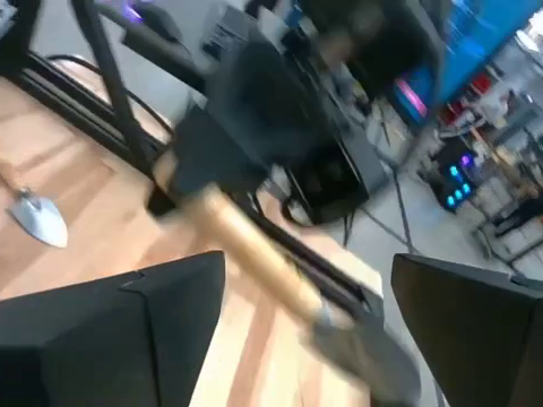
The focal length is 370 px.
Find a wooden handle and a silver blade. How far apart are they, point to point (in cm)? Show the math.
Wooden handle: pixel (5, 169), depth ≈ 43.8 cm
Silver blade: pixel (34, 210), depth ≈ 42.9 cm
Offset in the image plane ≈ 6.5 cm
Depth offset = 43.8 − 42.9 = 0.9 cm
Total distance = √(offset in the image plane² + depth offset²) = √(6.5² + 0.9²) = 6.6 cm
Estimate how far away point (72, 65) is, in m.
0.638
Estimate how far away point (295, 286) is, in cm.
15.8
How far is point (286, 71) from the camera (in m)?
0.173
